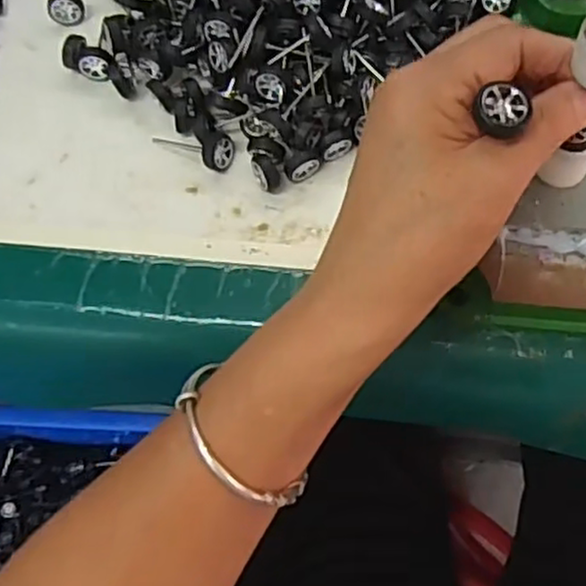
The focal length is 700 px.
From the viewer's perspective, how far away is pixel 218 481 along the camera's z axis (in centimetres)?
26.4

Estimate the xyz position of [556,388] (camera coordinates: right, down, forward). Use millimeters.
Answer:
(128, 46, 337)

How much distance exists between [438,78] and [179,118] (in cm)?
18.6

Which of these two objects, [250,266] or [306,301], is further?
[250,266]

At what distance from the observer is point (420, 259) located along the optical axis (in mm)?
237

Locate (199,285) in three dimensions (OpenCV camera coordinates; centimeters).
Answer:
(-4.6, -0.5, 36.9)

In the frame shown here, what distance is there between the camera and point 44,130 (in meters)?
0.41

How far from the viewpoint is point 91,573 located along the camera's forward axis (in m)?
0.28

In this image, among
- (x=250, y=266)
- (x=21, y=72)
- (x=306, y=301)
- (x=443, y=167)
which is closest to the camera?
(x=443, y=167)

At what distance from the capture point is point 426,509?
21.22 inches

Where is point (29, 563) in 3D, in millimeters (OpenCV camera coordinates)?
(-92, 94, 283)

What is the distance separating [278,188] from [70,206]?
11.3 centimetres

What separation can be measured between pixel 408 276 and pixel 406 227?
0.02 metres

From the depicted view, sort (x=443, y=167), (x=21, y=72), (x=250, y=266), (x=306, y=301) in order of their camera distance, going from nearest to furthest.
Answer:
(x=443, y=167) < (x=306, y=301) < (x=250, y=266) < (x=21, y=72)

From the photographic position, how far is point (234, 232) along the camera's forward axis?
373mm

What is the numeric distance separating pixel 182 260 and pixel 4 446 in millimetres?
796

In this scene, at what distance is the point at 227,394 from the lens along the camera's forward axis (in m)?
0.27

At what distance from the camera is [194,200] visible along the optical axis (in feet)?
1.26

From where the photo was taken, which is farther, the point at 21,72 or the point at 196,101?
the point at 21,72

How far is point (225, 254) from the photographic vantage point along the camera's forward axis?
0.37 meters

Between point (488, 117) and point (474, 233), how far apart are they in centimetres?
4.1

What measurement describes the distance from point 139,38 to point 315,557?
1.162ft

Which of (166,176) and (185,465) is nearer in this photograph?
(185,465)
